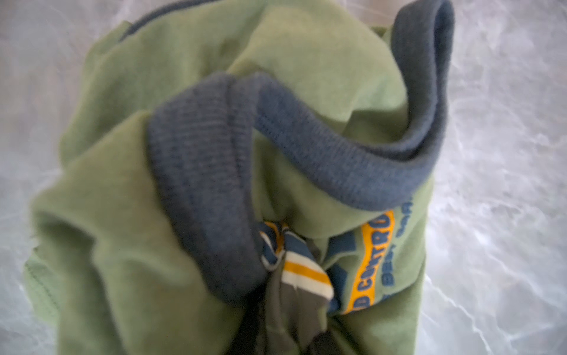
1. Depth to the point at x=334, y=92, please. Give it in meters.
Roughly 0.067 m.
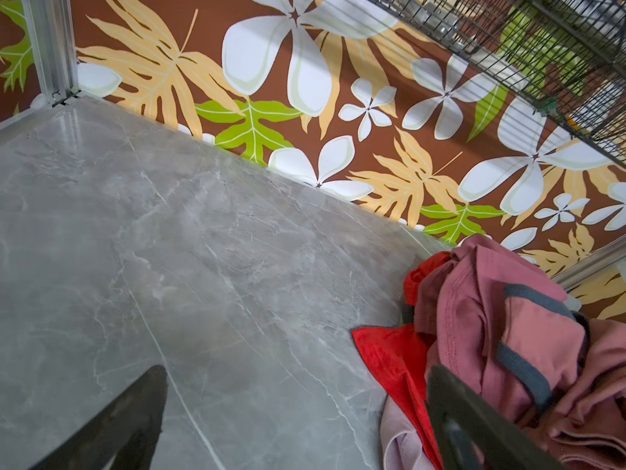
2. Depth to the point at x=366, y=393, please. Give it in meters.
Roughly 0.300 m.
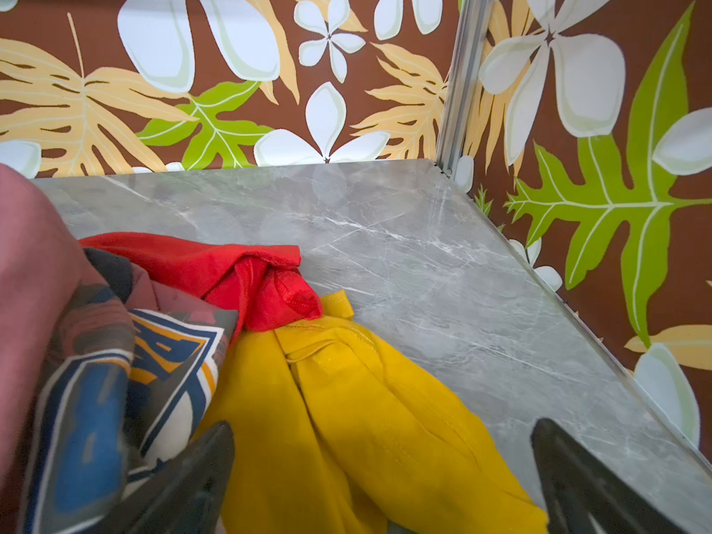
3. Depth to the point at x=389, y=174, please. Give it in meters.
Roughly 0.472 m.
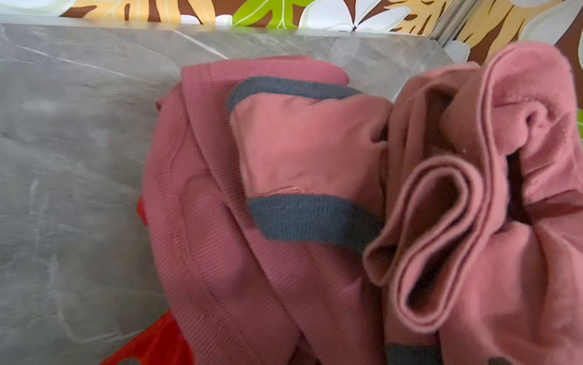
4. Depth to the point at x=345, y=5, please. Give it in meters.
Roughly 0.549 m.
